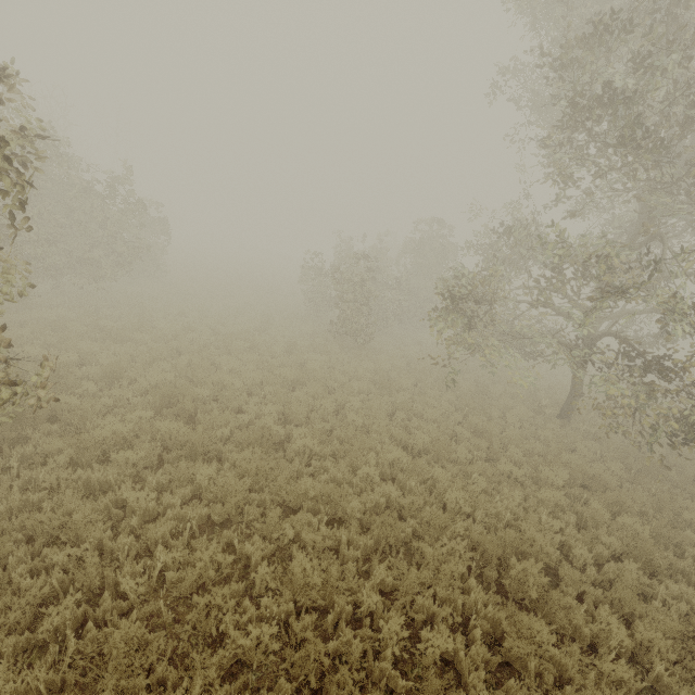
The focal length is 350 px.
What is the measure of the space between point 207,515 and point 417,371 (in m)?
11.0

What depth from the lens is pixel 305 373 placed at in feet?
38.7

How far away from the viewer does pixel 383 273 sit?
2002 centimetres

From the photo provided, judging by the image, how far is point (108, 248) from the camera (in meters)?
16.5

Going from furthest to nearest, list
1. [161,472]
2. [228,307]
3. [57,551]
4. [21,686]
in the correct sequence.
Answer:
[228,307], [161,472], [57,551], [21,686]

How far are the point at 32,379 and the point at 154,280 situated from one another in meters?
18.7

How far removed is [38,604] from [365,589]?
4095 mm

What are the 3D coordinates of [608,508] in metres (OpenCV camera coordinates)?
(6.32, 3.90, 8.41)

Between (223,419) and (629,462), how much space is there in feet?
40.2

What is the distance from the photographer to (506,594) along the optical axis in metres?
5.84

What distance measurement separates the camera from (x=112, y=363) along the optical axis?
952 cm

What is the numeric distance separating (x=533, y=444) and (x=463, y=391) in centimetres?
365

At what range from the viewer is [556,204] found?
393 inches

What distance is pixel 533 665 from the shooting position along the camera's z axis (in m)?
4.50

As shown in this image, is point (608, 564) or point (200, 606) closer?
point (200, 606)

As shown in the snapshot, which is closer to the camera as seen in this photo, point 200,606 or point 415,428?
point 200,606

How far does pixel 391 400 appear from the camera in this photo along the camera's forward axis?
466 inches

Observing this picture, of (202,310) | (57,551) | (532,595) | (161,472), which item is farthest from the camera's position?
(202,310)

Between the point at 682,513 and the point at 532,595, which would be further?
the point at 682,513

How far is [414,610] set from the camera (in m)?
5.11

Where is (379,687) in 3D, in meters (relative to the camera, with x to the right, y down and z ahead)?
(0.39, 4.14, 4.23)

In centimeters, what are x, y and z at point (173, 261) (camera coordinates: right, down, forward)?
(-1504, -745, 2998)

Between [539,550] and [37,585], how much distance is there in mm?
7736
